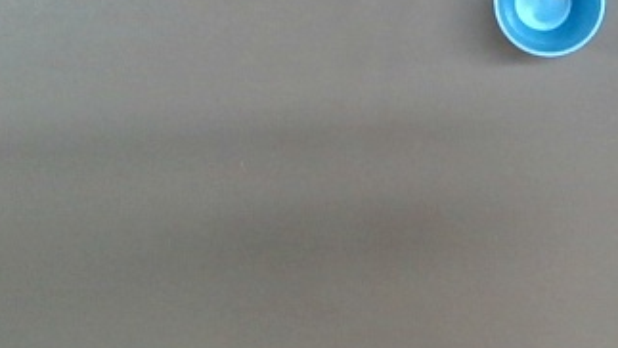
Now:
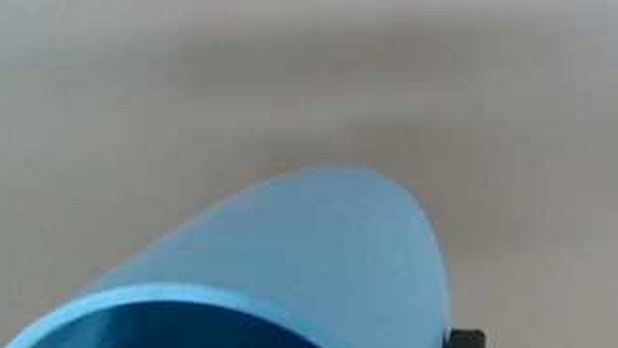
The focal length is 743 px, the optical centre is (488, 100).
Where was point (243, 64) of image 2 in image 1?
out of view
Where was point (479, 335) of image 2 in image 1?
on the gripper
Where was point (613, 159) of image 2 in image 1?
[610, 1]
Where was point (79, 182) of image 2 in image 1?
[292, 10]
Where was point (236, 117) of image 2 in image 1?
out of view
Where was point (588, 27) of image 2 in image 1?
out of view
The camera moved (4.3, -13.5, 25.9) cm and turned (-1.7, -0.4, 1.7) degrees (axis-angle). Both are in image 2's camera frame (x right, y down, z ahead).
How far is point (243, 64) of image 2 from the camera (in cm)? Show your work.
Match in image 1: out of view, so can't triangulate
Estimated depth: about 36.6 cm
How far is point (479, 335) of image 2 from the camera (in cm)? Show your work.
Match in image 1: it moves with the camera, so can't triangulate
Estimated depth: about 15.6 cm
